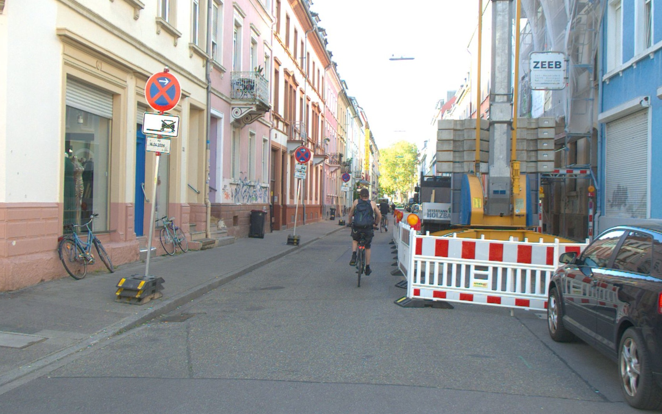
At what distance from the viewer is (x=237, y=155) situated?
914 inches

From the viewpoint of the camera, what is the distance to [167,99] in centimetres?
968

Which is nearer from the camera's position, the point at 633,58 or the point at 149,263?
the point at 149,263

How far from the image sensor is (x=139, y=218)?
590 inches

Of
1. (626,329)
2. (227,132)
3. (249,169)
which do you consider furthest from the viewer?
(249,169)

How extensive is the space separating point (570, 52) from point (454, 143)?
8.26 metres

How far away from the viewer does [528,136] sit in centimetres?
1770

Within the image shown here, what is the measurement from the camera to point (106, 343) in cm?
733

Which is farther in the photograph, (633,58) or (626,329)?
(633,58)

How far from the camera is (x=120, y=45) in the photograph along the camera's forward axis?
13.0 m

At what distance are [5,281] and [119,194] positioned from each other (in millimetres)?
4295

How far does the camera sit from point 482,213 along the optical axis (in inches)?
642

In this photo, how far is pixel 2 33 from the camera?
9218 mm

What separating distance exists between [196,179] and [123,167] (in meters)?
5.61

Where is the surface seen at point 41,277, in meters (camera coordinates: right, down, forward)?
(-4.65, 1.08, 10.18)

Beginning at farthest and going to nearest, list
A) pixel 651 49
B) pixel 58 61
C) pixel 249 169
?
pixel 249 169 > pixel 651 49 > pixel 58 61

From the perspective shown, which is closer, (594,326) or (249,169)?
(594,326)

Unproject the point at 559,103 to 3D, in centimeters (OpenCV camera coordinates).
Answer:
(742, -320, 2073)

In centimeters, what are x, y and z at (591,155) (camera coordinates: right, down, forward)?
(855, -161, 2097)

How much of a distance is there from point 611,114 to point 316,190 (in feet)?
97.6

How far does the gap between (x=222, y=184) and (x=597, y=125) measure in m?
12.1

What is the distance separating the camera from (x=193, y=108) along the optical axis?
18926 mm

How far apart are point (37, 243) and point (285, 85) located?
2306 cm
